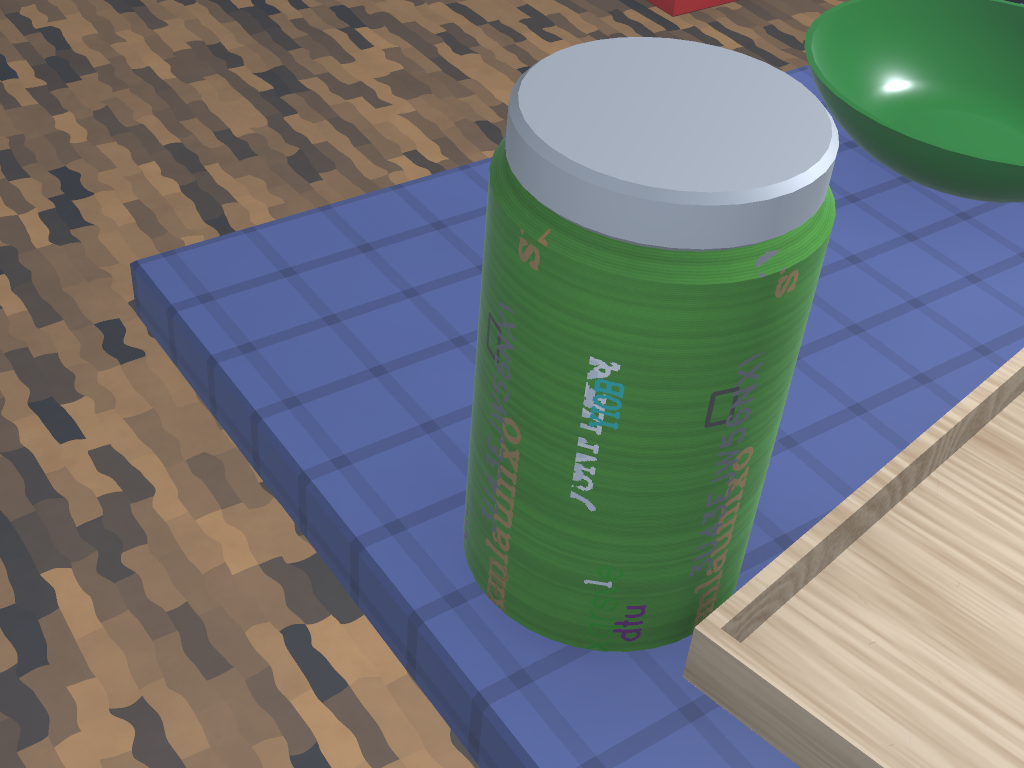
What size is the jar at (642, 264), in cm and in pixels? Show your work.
Actual size ~ 16.2 cm
Edge pixels: (543, 635), (702, 43)
Apparent size = sqrt((702 - 543)**2 + (635 - 43)**2) = 613 px
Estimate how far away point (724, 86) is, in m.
0.320
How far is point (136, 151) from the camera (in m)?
1.906
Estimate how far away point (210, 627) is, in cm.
127.2
